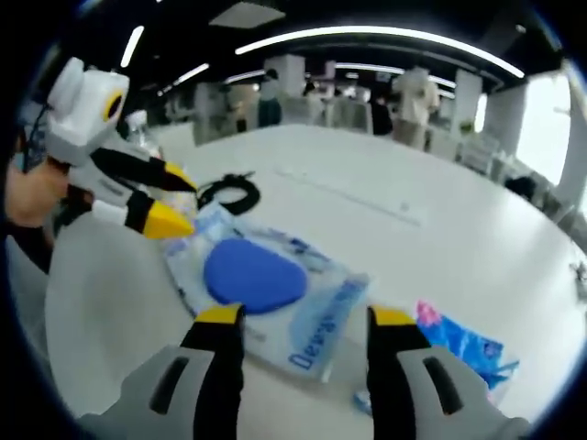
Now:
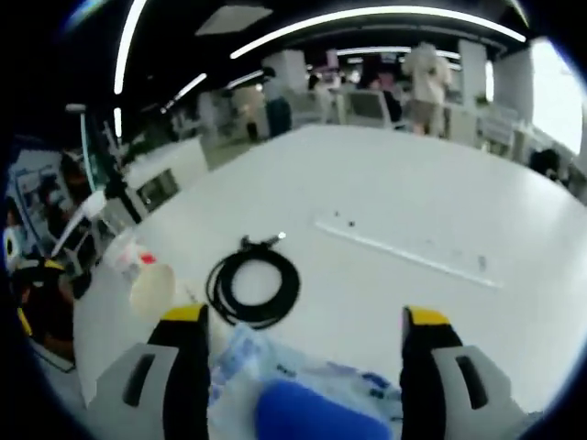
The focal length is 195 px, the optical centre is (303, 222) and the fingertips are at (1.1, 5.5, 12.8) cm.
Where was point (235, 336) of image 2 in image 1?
[209, 209]
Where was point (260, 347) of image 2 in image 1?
[225, 219]
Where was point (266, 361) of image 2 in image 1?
[227, 227]
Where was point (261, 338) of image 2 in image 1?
[227, 212]
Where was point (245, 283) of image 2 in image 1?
[221, 194]
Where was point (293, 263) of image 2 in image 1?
[257, 189]
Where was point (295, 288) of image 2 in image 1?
[256, 197]
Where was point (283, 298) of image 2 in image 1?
[246, 200]
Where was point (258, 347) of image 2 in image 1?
[223, 218]
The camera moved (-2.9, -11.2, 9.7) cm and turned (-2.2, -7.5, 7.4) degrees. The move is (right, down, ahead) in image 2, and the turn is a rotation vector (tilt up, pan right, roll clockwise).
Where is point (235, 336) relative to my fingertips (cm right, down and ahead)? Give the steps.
Same point in image 1: (209, 209)
Lens distortion: too large to triangulate
Depth ≈ 14.4 cm
Right of the camera ≈ -6.0 cm
Down from the camera ≈ 10.2 cm
From the fingertips = (right, down, depth) − fingertips = (-6.0, 10.2, 14.4) − (1.1, 5.5, 12.8) = (-7.1, 4.7, 1.6) cm
If I closed now, would that point be between the fingertips? no
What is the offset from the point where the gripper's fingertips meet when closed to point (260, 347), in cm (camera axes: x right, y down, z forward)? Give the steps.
Same point in image 1: (225, 219)
Lens distortion: too large to triangulate
Depth ≈ 14.0 cm
Right of the camera ≈ -3.7 cm
Down from the camera ≈ 10.8 cm
From the fingertips = (right, down, depth) − fingertips = (-3.7, 10.8, 14.0) − (1.1, 5.5, 12.8) = (-4.8, 5.3, 1.2) cm
If I closed now, would that point be between the fingertips? no
